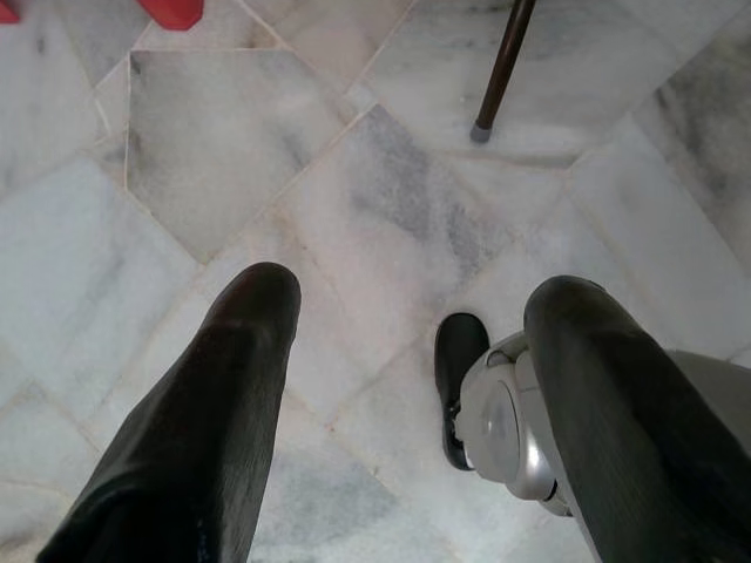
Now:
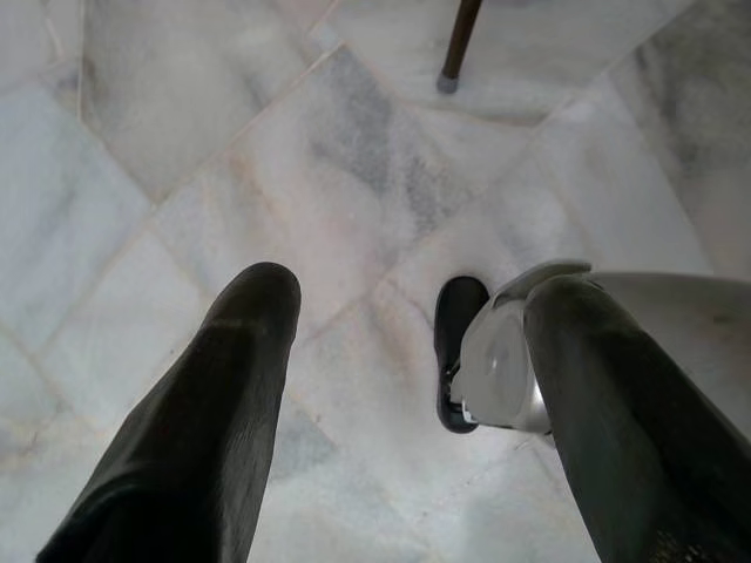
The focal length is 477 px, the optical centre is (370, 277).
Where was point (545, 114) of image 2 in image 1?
[575, 156]
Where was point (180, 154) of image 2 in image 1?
[225, 215]
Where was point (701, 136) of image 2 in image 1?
[727, 166]
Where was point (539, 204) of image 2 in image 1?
[579, 241]
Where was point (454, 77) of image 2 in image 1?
[488, 127]
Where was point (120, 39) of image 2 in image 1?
[164, 112]
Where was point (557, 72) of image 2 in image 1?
[584, 116]
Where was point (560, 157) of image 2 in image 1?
[594, 195]
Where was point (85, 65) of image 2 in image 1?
[131, 137]
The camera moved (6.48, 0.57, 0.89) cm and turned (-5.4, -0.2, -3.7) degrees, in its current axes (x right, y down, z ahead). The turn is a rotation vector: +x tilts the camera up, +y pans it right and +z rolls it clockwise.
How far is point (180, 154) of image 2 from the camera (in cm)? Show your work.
Match in image 1: (225, 215)
Lens distortion: small
Corrected for the turn = (225, 215) rotated by (5.4, 0.2, 3.7) degrees = (230, 159)
Shift in x = 230 - 180 = 50 px
Pixels from centre = 230 - 370 = -140 px
Depth = (focal length * move right - pixels from centre * move ahead) / shift = (477 * 6.48 - (-140) * 0.89) / 50 = (3090.96 - (-124.6)) / 50 = 3215.56 / 50 = 64.3 cm
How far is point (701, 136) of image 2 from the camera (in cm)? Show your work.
Match in image 1: (727, 166)
Lens distortion: too large to triangulate
Depth ≈ 58.3 cm
